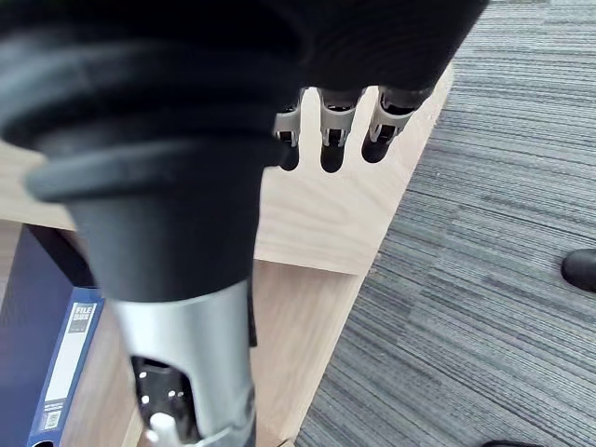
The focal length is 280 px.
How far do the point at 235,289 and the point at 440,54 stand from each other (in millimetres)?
87

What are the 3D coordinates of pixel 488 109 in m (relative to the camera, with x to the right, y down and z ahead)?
(0.398, -0.249, 0.556)

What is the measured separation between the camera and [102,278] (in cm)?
6.4

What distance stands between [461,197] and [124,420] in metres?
0.648

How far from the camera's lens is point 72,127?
4.9 centimetres

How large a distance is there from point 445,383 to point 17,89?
652 mm

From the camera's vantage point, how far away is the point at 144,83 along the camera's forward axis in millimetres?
46

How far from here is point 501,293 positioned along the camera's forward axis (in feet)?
1.627

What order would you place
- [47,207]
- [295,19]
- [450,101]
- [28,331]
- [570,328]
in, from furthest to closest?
[450,101] → [570,328] → [28,331] → [47,207] → [295,19]

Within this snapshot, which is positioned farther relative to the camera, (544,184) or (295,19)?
(544,184)

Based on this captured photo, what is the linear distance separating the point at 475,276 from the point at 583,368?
0.201 meters

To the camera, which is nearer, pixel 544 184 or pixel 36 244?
pixel 36 244

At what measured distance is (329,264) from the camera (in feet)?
1.484

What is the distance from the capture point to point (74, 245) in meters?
0.373

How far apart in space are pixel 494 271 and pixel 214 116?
0.605 meters

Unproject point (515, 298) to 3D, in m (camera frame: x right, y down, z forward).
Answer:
(0.394, 0.113, 0.484)

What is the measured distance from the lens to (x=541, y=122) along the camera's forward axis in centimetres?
50.6

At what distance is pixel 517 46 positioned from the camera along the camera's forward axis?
54.1 centimetres

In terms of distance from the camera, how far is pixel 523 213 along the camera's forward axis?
0.498 metres

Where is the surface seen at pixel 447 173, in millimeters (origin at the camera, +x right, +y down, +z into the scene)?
(327, -124, 580)

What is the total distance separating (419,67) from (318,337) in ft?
1.985

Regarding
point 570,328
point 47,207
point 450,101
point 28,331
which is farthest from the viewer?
point 450,101
